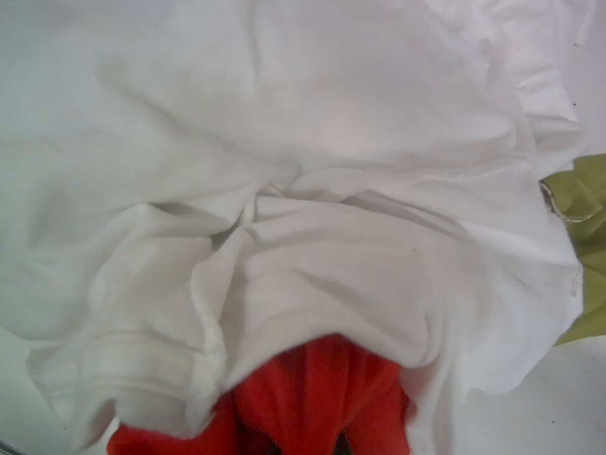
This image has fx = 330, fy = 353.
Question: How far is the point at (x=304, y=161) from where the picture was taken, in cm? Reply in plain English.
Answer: Along the camera's viewing axis, the point at (x=304, y=161) is 18.3 centimeters out.

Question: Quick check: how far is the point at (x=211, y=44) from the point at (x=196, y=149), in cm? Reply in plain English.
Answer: Taking depth into account, the point at (x=211, y=44) and the point at (x=196, y=149) are 6.1 centimeters apart.

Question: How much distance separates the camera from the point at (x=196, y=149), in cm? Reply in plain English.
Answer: Looking through the camera, the point at (x=196, y=149) is about 18.4 centimeters away.

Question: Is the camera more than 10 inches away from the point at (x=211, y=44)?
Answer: No

